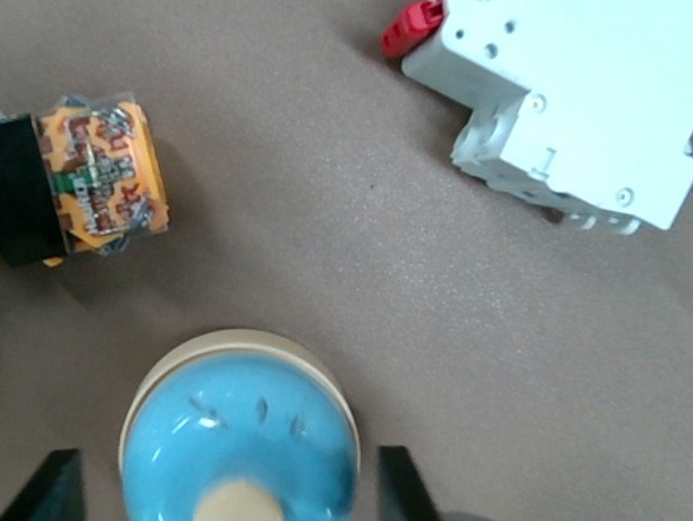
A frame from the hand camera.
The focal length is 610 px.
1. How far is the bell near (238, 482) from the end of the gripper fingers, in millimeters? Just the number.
34
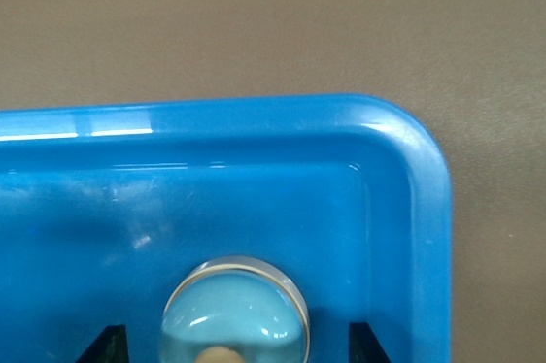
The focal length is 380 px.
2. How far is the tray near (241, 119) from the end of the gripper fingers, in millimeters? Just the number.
91
